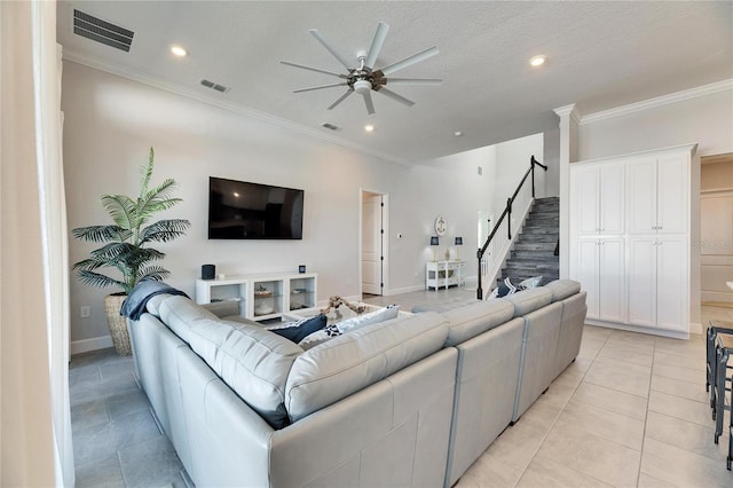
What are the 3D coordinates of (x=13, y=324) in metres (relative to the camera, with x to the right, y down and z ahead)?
(-0.61, 0.14, 0.53)

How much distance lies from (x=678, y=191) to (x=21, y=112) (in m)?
5.32

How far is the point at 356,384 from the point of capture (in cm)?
102

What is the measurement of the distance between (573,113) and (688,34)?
62.4 inches

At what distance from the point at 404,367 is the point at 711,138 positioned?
206 inches

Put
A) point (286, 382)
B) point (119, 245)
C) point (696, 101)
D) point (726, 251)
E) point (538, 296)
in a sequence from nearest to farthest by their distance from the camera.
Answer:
point (286, 382)
point (538, 296)
point (119, 245)
point (696, 101)
point (726, 251)

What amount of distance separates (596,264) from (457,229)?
14.4ft

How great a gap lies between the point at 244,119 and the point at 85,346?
10.9ft

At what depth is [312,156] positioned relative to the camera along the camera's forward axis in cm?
528

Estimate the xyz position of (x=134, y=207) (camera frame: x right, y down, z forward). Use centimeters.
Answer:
(-238, -37, 319)

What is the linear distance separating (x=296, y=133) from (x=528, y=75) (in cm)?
335

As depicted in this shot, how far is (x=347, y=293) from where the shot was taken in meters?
5.85

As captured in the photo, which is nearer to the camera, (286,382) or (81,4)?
(286,382)

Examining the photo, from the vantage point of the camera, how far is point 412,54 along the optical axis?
3.11m

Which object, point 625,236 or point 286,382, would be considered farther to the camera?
point 625,236

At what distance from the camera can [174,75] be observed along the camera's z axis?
3543 millimetres

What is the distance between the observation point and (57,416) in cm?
109

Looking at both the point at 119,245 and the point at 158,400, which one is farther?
the point at 119,245

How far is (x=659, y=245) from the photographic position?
383 cm

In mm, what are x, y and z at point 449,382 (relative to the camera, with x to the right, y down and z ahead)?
(361, 601, 1354)

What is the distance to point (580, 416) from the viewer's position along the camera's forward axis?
2.12m

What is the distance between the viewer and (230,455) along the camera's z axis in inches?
36.9

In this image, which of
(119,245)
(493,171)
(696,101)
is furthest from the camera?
(493,171)
